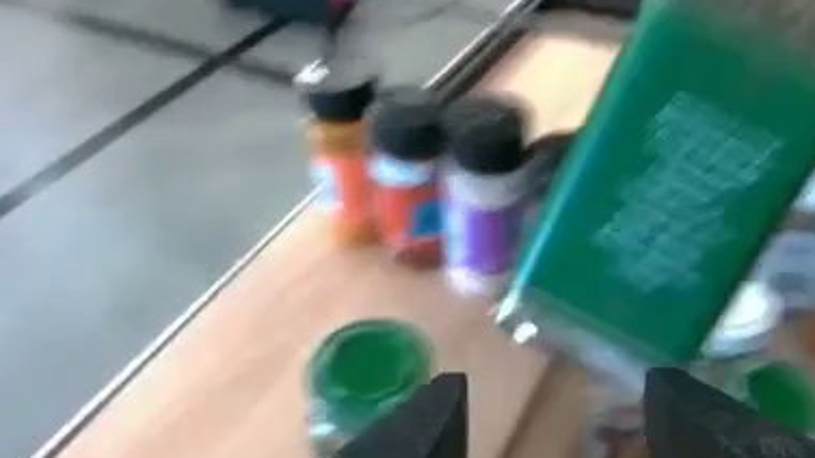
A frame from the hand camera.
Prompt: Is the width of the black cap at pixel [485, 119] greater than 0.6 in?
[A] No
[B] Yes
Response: B

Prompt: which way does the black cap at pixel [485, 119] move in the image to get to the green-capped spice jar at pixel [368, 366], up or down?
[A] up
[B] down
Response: B

